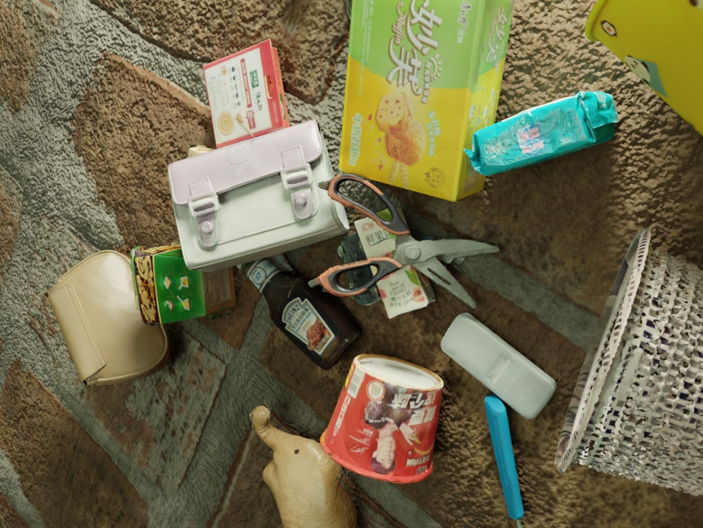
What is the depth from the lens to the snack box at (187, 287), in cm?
96.1
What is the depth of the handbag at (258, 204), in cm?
82.5
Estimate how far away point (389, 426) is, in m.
0.730
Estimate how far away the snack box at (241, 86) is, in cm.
88.4
